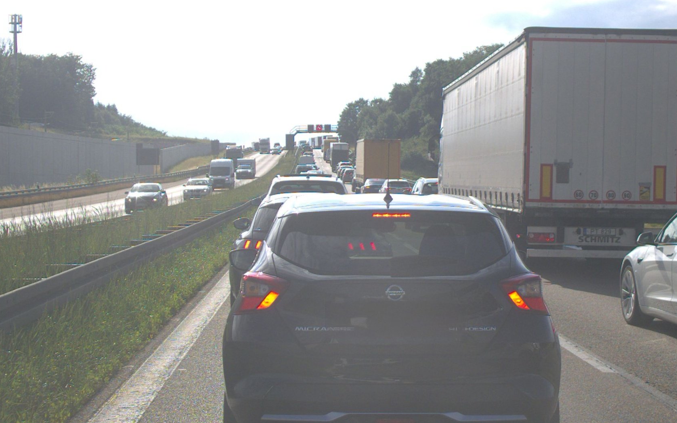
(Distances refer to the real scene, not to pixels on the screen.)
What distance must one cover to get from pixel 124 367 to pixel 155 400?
4.59ft

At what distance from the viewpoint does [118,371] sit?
1094cm

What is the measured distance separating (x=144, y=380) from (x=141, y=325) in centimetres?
292

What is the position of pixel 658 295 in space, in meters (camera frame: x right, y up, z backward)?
(3.36, -0.88, -14.56)

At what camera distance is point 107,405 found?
9.51 m

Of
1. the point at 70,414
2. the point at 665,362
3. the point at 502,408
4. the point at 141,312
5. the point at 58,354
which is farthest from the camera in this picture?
the point at 141,312

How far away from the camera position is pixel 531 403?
662 centimetres

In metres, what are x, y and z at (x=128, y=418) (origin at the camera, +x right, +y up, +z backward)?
(-1.37, -1.34, -8.98)

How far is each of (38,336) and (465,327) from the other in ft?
17.0

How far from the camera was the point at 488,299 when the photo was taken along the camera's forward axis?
6733 millimetres

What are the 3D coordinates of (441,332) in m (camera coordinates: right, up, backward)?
(0.49, -0.58, -6.64)

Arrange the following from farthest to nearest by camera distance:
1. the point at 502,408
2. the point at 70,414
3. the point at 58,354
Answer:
the point at 58,354 → the point at 70,414 → the point at 502,408

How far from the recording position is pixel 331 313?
674 cm

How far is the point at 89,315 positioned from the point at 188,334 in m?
3.20

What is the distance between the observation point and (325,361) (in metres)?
6.72

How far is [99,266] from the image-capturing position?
13.9 meters

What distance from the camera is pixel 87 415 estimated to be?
30.3 feet

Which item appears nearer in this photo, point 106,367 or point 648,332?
point 106,367

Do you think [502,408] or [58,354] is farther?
[58,354]

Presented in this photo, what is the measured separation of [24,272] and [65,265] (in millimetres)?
1341

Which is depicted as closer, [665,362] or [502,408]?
[502,408]

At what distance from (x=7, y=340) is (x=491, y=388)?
11.7 ft

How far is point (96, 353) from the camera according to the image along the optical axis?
10.7 m
